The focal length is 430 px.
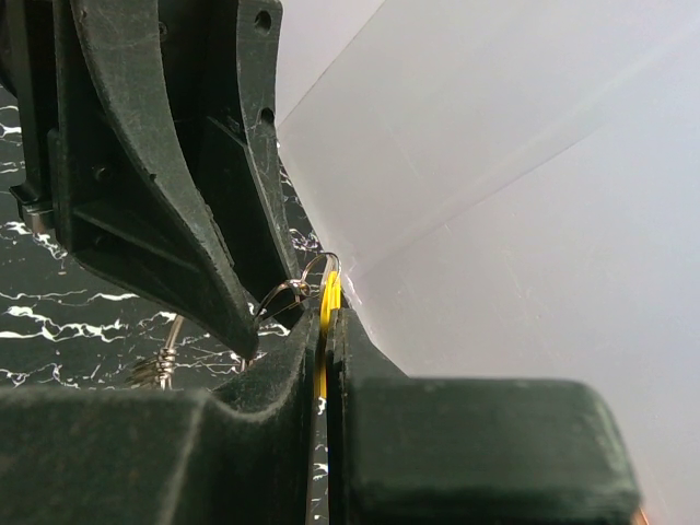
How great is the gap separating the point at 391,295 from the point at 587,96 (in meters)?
0.449

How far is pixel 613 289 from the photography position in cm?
60.7

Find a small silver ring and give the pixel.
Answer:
(293,287)

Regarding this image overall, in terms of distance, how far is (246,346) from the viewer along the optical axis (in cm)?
15.4

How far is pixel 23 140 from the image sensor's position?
0.143 meters

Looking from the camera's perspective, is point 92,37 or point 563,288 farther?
point 563,288

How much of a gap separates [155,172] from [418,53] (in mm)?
749

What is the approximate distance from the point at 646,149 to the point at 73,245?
0.673 m

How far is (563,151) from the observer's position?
2.090ft

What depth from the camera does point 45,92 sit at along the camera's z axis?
133 millimetres

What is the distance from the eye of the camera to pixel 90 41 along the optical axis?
4.22 inches

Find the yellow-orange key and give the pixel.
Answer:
[329, 288]

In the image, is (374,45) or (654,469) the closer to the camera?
(654,469)

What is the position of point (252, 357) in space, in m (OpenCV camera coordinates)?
(-0.036, 0.033, 0.157)

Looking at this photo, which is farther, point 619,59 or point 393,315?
point 393,315

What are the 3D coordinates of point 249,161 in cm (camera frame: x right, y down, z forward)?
(-3.8, -3.9, 16.1)

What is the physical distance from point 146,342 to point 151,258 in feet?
1.348

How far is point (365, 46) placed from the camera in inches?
32.49

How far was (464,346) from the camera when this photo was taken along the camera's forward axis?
0.737 meters

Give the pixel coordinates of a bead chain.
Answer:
(165, 366)
